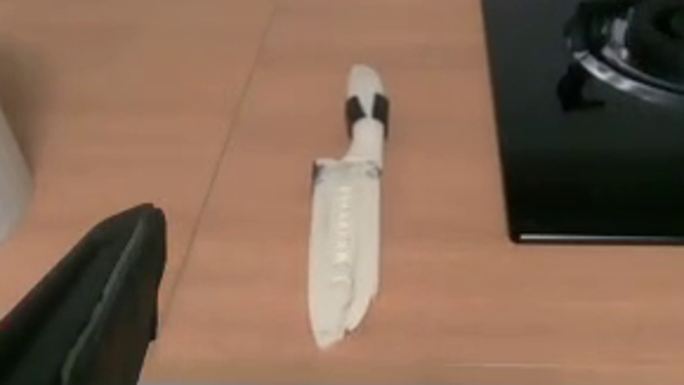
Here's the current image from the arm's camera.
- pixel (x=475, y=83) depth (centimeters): 58
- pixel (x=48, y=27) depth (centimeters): 69
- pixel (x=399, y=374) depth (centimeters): 38
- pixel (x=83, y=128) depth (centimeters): 56
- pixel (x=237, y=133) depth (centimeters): 55
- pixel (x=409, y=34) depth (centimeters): 65
